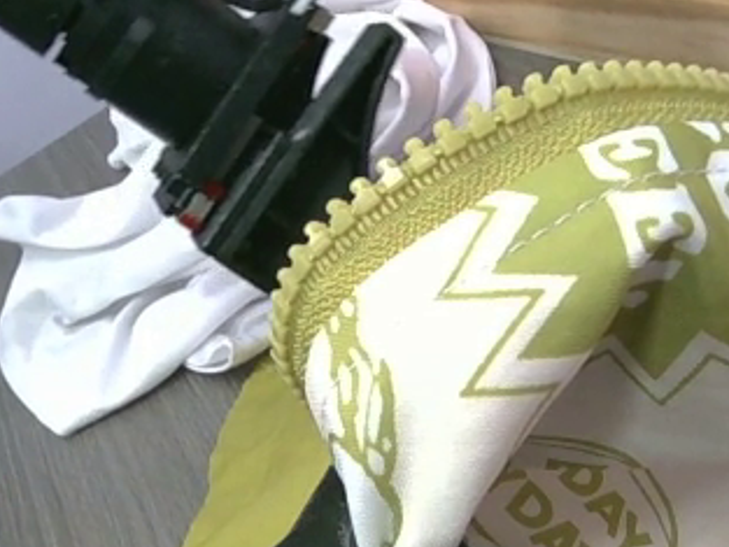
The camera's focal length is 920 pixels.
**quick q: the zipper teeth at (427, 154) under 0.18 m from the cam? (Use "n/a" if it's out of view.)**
yes

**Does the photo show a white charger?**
no

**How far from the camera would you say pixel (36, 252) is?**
Somewhere near 0.595 m.

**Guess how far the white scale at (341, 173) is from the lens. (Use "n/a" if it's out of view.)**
n/a

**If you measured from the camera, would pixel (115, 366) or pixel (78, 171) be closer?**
Looks like pixel (115, 366).

